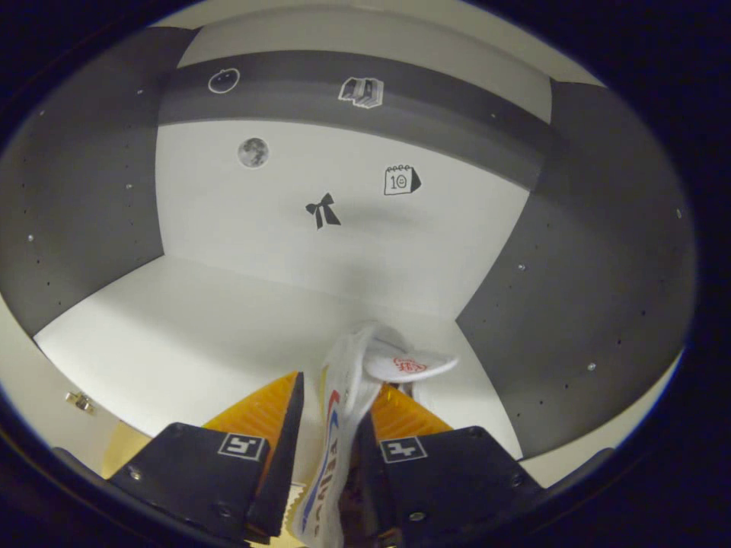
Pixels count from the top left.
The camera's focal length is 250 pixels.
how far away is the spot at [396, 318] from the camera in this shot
32.6 cm
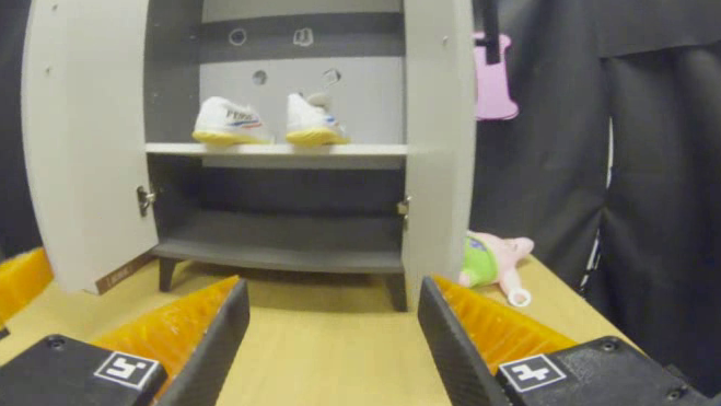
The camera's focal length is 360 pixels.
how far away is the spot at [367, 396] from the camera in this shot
40.9 cm
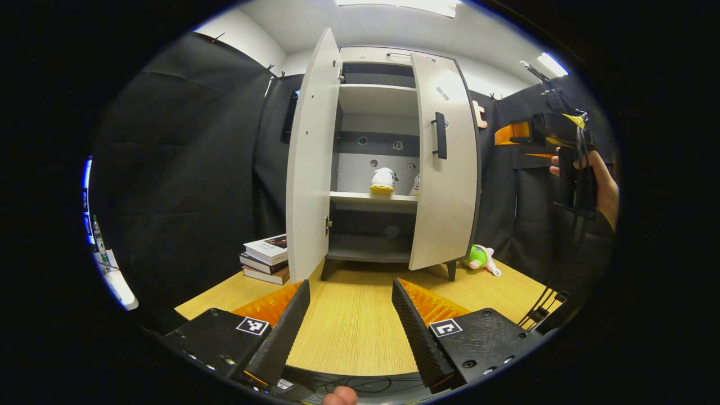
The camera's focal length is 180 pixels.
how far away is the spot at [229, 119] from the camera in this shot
67.2 cm
